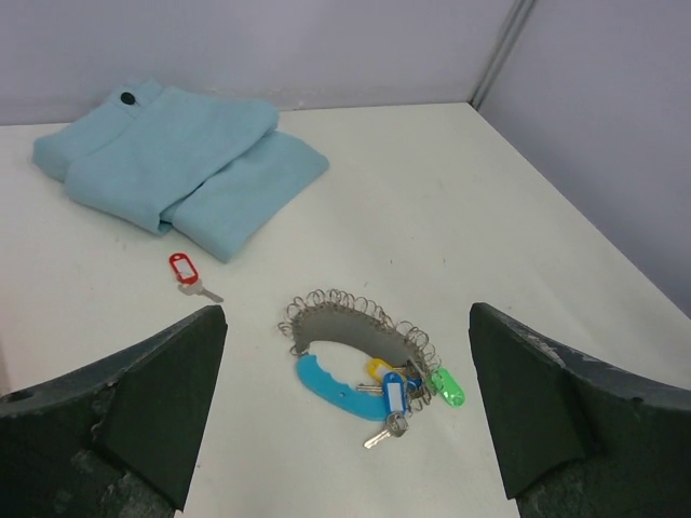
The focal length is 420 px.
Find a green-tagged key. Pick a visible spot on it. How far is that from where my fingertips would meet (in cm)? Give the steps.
Where the fingertips would meet: pixel (345, 312), depth ≈ 14.9 cm
Green-tagged key: pixel (445, 385), depth ≈ 48.0 cm
Forward = object depth - fingertip depth = 48.0 - 14.9 = 33.1 cm
Right of the fingertips ≈ 10.9 cm
Down from the fingertips ≈ 12.6 cm
Straight-line distance = sqrt(forward^2 + right^2 + down^2) = sqrt(33.1^2 + 10.9^2 + 12.6^2) = 37.1 cm
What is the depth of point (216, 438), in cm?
38.7
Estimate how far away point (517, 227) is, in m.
0.72
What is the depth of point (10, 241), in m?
0.46
